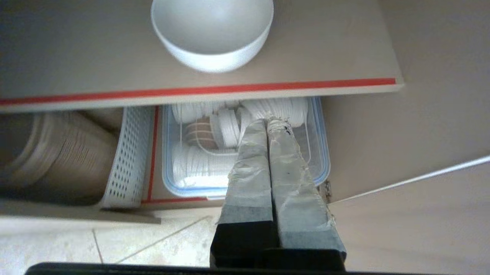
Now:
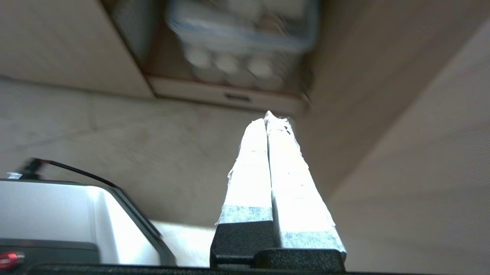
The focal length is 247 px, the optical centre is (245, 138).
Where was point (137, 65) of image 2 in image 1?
[139, 220]
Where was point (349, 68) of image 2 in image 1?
[382, 229]
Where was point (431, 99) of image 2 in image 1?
out of view
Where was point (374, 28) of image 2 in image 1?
[411, 213]
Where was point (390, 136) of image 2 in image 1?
out of view
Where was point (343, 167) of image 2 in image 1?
out of view
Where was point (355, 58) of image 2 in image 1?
[387, 223]
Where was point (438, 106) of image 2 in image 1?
out of view
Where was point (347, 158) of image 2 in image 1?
out of view
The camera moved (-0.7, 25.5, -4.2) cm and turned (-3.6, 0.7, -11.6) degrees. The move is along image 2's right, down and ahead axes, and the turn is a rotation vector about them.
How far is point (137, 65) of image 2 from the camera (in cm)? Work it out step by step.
In image 1: (139, 220)
Lens distortion: small
Corrected for the turn = (139, 220) rotated by (3.6, -0.7, 11.6) degrees = (124, 181)
Parallax in y = 181 - 65 = 116 px
Pixels from centre = 181 - 138 = 43 px
Depth = (focal length * move down - pixels from centre * move ahead) / parallax = (247 * 25.5 - 43 * (-4.2)) / 116 = (6298.5 - (-180.6)) / 116 = 6479.1 / 116 = 55.9 cm
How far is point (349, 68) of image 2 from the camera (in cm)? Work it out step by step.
In image 1: (382, 229)
Lens distortion: small
Corrected for the turn = (382, 229) rotated by (3.6, -0.7, 11.6) degrees = (356, 236)
Parallax in y = 236 - 68 = 168 px
Pixels from centre = 236 - 138 = 98 px
Depth = (focal length * move down - pixels from centre * move ahead) / parallax = (247 * 25.5 - 98 * (-4.2)) / 168 = (6298.5 - (-411.6)) / 168 = 6710.1 / 168 = 39.9 cm
